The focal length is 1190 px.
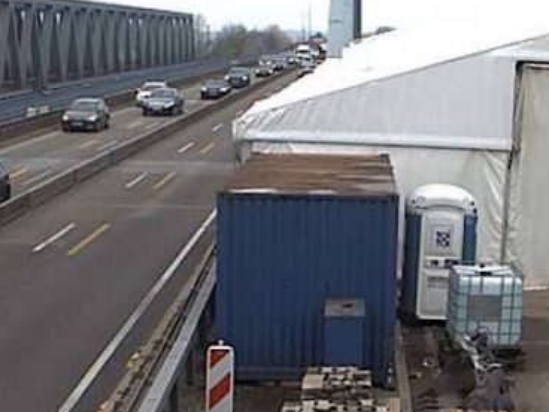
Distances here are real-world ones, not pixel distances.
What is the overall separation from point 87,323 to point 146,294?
2.43 meters

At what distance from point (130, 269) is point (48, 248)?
10.4 ft

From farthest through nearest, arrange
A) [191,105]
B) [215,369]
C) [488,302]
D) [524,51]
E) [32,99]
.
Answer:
[191,105], [32,99], [524,51], [488,302], [215,369]

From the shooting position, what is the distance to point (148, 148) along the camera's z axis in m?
49.7

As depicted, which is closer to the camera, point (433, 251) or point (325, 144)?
point (433, 251)

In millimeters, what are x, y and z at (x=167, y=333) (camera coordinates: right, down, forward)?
(-1527, 1829, 17115)

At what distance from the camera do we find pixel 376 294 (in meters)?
15.5

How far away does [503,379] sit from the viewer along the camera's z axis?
14404 millimetres

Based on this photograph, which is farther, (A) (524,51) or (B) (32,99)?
(B) (32,99)

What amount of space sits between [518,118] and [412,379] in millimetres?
7371

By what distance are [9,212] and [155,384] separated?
730 inches

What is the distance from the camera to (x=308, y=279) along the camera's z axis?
50.8ft

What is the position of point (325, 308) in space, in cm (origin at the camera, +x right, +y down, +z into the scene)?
(66, 131, 1527)

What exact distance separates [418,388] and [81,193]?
21.5 m

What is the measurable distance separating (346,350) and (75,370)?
12.8 ft

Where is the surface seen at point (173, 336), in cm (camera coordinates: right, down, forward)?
(-139, 180, 1648)

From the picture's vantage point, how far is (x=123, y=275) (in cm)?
2340

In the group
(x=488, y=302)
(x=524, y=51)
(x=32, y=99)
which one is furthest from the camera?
(x=32, y=99)

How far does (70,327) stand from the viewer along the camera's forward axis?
18968mm

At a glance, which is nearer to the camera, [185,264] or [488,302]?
[488,302]

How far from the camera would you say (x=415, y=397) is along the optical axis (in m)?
15.5

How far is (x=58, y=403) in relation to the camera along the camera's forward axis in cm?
1491

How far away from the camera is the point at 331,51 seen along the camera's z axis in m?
63.9
